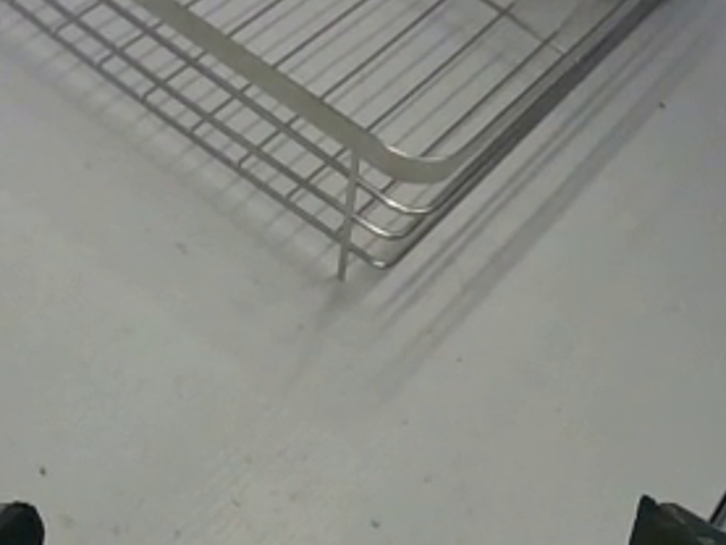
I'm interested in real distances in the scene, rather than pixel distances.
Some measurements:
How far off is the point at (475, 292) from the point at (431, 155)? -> approx. 87 millimetres
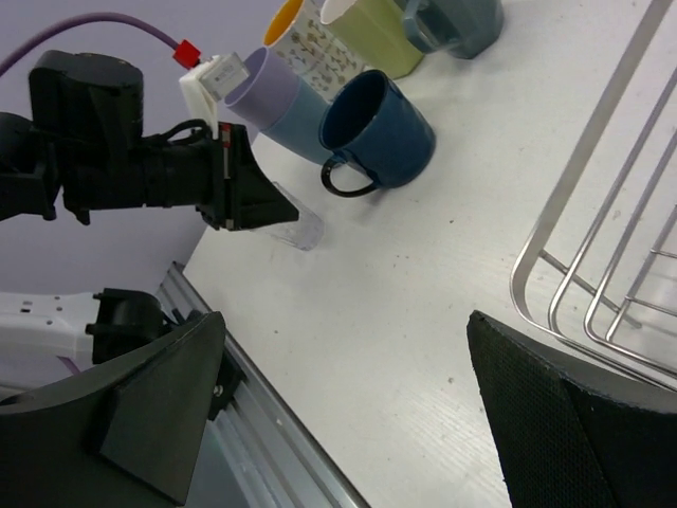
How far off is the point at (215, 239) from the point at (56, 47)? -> approx. 359 millimetres
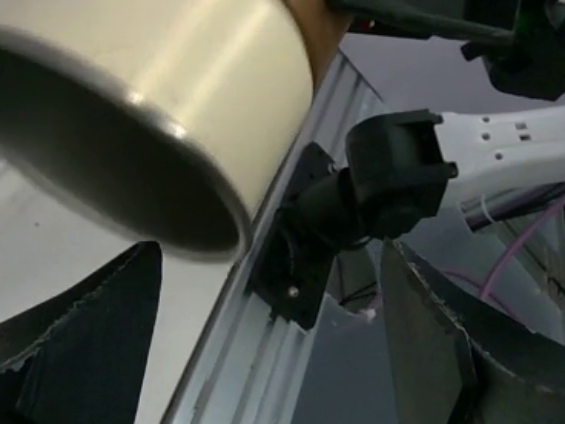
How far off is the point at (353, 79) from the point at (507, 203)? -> approx. 272 millimetres
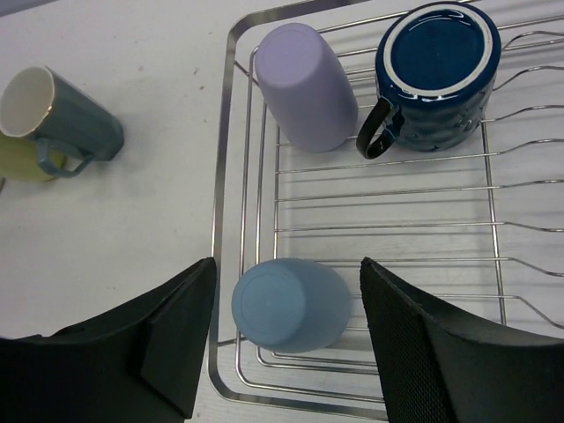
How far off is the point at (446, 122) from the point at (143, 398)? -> approx. 255 millimetres
